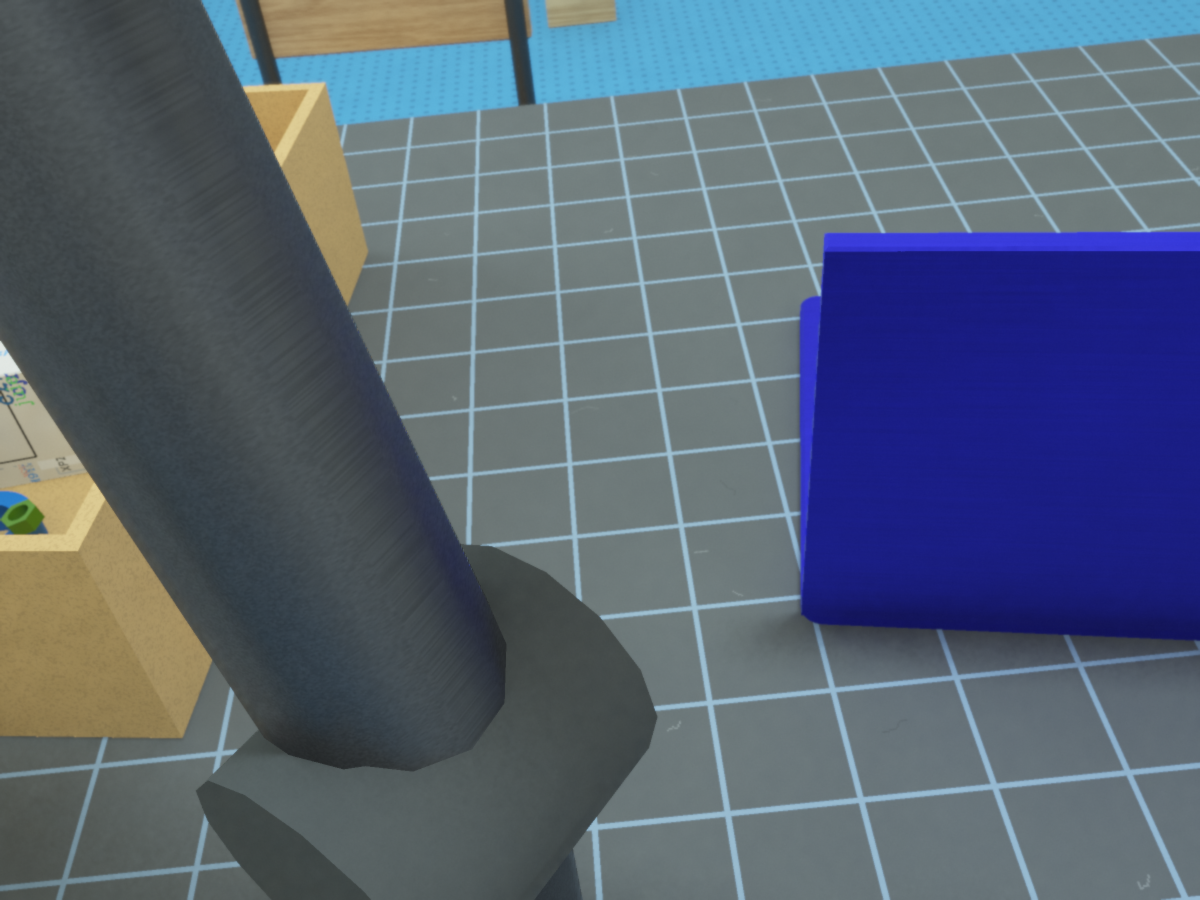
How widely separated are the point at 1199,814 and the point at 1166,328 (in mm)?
202

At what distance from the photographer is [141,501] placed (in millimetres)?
200

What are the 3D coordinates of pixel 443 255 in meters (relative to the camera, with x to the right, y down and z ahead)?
(-0.104, -0.129, 0.783)

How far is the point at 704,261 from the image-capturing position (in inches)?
29.65

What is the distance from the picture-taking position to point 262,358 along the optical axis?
0.19 meters

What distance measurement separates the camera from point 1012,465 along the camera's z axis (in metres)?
0.43

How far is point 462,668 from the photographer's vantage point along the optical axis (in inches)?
9.25

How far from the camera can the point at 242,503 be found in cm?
19.8

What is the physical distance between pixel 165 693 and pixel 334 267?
1.019 feet

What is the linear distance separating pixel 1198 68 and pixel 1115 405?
0.63 meters

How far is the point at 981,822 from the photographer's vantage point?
1.495 feet

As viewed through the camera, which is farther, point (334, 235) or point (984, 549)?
point (334, 235)

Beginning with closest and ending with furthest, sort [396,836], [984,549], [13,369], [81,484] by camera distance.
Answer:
1. [396,836]
2. [984,549]
3. [13,369]
4. [81,484]

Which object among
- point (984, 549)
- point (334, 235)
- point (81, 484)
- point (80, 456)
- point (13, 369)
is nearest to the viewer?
point (80, 456)

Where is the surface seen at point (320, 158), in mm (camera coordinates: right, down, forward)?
(-165, -172, 700)

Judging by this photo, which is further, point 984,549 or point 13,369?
point 13,369

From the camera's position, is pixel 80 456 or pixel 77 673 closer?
pixel 80 456

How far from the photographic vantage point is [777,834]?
459 mm

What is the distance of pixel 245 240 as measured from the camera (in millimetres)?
186

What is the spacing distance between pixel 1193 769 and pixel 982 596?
4.01 inches

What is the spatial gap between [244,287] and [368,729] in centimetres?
9.0

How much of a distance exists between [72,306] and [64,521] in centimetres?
48.7

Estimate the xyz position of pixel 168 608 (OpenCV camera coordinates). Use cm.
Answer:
(-18.3, 6.7, 50.3)
